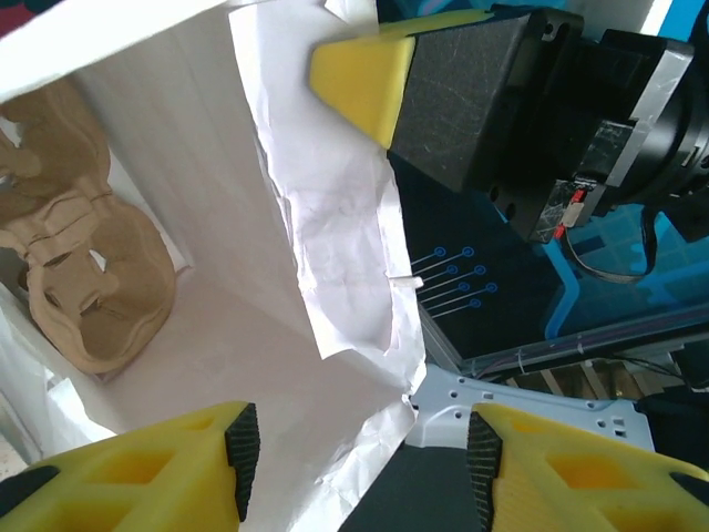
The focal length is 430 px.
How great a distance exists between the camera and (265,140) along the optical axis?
16.2 centimetres

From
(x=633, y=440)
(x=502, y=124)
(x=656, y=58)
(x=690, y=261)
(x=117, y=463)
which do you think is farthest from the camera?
(x=690, y=261)

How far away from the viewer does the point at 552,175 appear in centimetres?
14.1

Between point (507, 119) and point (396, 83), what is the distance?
4.3 centimetres

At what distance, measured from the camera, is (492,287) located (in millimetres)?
678

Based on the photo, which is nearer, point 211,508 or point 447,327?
point 211,508

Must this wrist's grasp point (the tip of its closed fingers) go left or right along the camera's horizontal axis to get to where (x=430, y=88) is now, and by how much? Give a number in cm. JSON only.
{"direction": "right", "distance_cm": 2.3}

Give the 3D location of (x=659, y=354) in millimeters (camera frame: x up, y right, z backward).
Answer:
(-126, 435, -608)

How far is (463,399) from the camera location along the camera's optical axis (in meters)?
0.373

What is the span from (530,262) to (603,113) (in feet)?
1.760

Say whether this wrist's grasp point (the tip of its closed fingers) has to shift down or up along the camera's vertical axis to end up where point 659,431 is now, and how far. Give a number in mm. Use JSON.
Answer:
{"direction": "down", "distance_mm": 101}

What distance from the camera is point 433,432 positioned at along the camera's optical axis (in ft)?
1.207

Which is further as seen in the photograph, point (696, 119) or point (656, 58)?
point (696, 119)

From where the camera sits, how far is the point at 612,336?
2.053 ft

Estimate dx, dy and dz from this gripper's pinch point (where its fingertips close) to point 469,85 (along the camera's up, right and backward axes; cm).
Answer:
(9.1, 3.5, -4.3)

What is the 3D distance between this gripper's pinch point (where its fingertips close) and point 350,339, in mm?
108

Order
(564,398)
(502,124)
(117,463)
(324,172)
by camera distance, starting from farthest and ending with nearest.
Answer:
1. (564,398)
2. (324,172)
3. (502,124)
4. (117,463)

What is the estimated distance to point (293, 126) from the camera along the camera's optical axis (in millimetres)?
166

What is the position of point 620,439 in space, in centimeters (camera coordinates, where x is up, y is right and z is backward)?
(-13.8, 21.2, -34.0)

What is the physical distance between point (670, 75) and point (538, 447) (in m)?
0.113

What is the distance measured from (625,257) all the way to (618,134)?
54.7cm

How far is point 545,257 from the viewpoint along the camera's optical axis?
0.622 metres

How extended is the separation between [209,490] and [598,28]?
180mm

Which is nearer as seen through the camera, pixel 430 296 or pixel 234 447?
pixel 234 447

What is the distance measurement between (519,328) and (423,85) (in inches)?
25.06

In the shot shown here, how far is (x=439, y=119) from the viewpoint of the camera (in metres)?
0.142

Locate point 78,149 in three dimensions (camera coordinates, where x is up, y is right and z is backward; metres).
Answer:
(0.073, -0.172, -0.266)
